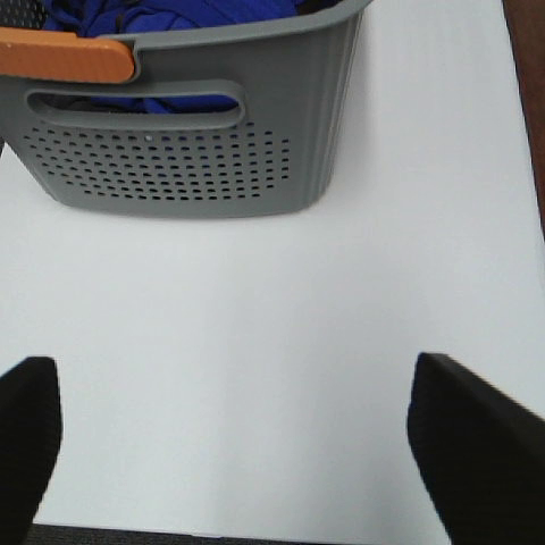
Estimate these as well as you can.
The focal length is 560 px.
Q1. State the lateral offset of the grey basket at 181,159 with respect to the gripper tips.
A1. left by 0.030 meters

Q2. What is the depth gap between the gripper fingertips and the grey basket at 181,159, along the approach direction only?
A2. 0.248 meters

